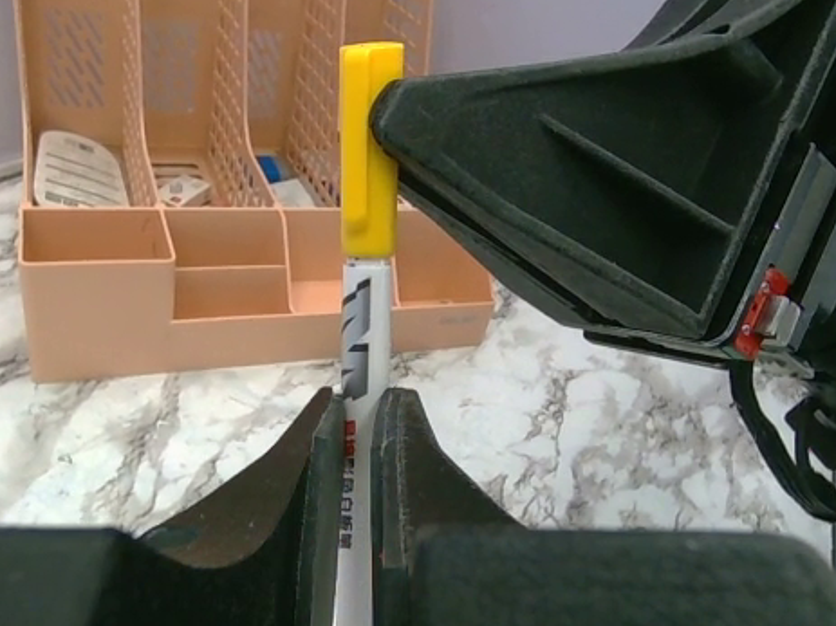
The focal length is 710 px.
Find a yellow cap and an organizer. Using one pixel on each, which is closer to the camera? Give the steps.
Yellow cap: pixel (372, 65), depth ≈ 12.8 cm
Organizer: pixel (186, 15), depth ≈ 63.1 cm
Compare the depths: 12.8 < 63.1
Answer: yellow cap
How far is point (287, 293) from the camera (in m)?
0.482
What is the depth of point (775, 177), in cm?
15.1
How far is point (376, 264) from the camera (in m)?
0.137
